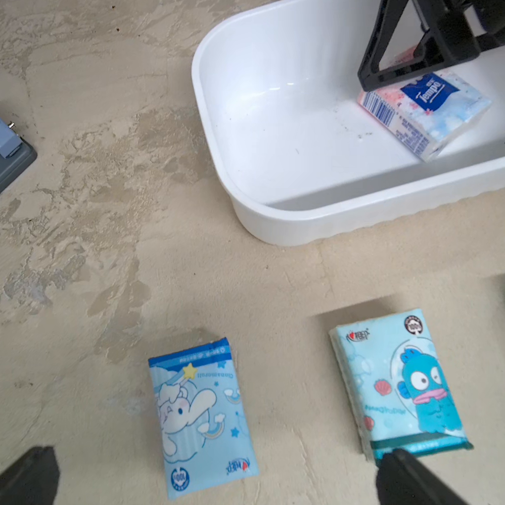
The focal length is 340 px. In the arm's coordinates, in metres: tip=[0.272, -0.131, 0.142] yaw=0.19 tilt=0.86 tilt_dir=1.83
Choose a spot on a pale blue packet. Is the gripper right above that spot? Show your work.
Pale blue packet: at (207, 442)
Spot straight below the gripper: (234, 442)
Gap right in the image: about -0.015 m
Gap up in the image: about 0.000 m
Image right, in the arm's axes = (cos(yaw), sin(yaw)) = (cos(0.19), sin(0.19)) = (0.982, 0.189)
Image up, in the arm's axes = (-sin(yaw), cos(yaw)) = (-0.189, 0.982)
Move = gap right * image right + gap up * image up = -0.015 * (0.982, 0.189) + 0.000 * (-0.189, 0.982) = (-0.015, -0.003) m
Goal = tip + move = (0.272, -0.131) + (-0.015, -0.003) = (0.257, -0.134) m
Length of the move = sqrt((-0.015)^2 + (-0.003)^2) = 0.015 m
Lined up (within 0.02 m)? 0.015 < 0.02, so yes
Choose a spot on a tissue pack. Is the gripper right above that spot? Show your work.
Tissue pack: at (405, 412)
Spot straight below the gripper: (234, 442)
Gap right in the image: about 0.092 m
Gap up in the image: about 0.013 m
Image right, in the arm's axes = (cos(yaw), sin(yaw)) = (cos(0.19), sin(0.19)) = (0.982, 0.189)
Image up, in the arm's axes = (-sin(yaw), cos(yaw)) = (-0.189, 0.982)
Move = gap right * image right + gap up * image up = 0.092 * (0.982, 0.189) + 0.013 * (-0.189, 0.982) = (0.088, 0.030) m
Goal = tip + move = (0.272, -0.131) + (0.088, 0.030) = (0.360, -0.101) m
Length of the move = sqrt(0.088^2 + 0.030^2) = 0.093 m
Lined up (within 0.02 m)? 0.093 >= 0.02, so no
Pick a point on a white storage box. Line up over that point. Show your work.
White storage box: at (318, 174)
Spot straight below the gripper: (234, 442)
Gap right in the image: about 0.067 m
Gap up in the image: about 0.173 m
Image right, in the arm's axes = (cos(yaw), sin(yaw)) = (cos(0.19), sin(0.19)) = (0.982, 0.189)
Image up, in the arm's axes = (-sin(yaw), cos(yaw)) = (-0.189, 0.982)
Move = gap right * image right + gap up * image up = 0.067 * (0.982, 0.189) + 0.173 * (-0.189, 0.982) = (0.033, 0.183) m
Goal = tip + move = (0.272, -0.131) + (0.033, 0.183) = (0.305, 0.052) m
Length of the move = sqrt(0.033^2 + 0.183^2) = 0.186 m
Lined up to begin with (within 0.02 m)? 0.186 >= 0.02, so no
